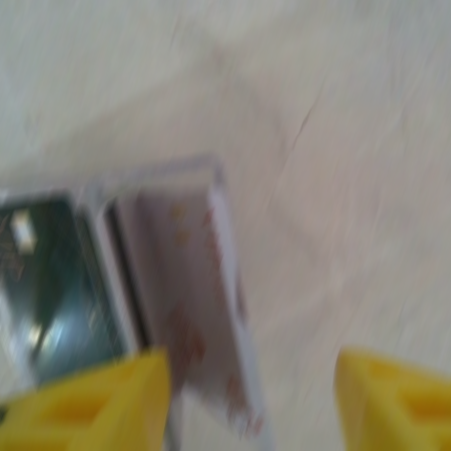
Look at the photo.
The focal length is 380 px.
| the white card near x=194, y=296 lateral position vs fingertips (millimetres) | left by 19 |
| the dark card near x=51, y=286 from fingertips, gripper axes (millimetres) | left by 61, up by 7, forward by 26 |
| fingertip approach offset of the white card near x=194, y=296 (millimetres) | 35 |
